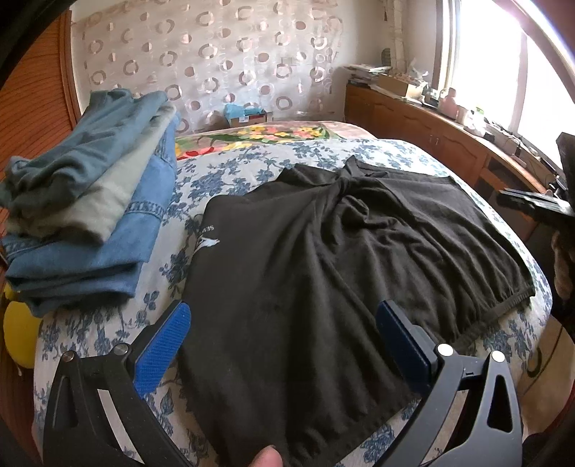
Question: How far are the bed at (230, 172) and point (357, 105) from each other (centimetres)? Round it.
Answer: 198 cm.

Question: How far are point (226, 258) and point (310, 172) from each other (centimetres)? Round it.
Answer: 17 cm.

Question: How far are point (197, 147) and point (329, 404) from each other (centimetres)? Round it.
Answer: 116 cm.

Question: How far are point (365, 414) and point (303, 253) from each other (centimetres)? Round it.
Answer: 13 cm.

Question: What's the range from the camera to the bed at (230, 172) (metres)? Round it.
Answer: 0.30 m.

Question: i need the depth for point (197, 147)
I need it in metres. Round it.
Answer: 1.00 m.

